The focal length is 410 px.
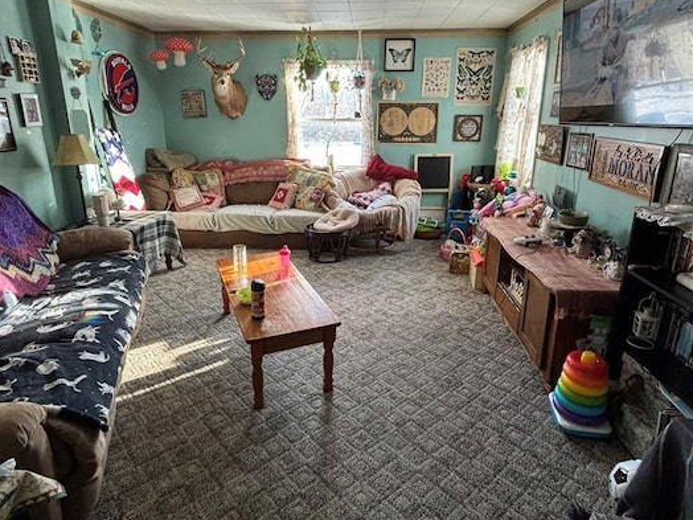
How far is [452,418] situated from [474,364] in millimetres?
527

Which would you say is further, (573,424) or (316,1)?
(316,1)

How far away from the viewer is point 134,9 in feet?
12.1

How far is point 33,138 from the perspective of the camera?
3087 mm

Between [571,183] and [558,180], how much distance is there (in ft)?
0.74

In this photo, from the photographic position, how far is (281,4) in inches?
137

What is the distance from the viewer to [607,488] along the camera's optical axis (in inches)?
67.1

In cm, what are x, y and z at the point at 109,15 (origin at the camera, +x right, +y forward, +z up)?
(-234, 389, 242)

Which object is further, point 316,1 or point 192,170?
point 192,170

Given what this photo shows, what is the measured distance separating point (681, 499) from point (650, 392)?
79 centimetres

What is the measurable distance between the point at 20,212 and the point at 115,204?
3.57 feet

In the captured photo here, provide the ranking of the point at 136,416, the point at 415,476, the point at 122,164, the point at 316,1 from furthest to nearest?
the point at 122,164 > the point at 316,1 > the point at 136,416 > the point at 415,476

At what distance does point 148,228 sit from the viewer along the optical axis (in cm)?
353

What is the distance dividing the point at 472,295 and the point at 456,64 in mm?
2866

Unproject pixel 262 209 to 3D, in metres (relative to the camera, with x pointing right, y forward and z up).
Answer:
(-0.95, 4.60, 0.58)

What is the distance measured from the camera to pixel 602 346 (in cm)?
212

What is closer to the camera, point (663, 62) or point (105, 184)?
point (663, 62)

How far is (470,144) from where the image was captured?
16.2 feet

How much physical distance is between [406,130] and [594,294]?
3434 mm

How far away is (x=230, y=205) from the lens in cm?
478

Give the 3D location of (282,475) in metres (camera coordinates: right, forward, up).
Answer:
(-0.27, 1.76, -0.90)

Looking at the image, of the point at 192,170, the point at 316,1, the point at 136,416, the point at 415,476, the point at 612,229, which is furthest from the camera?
the point at 192,170

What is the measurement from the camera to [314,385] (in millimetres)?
2319
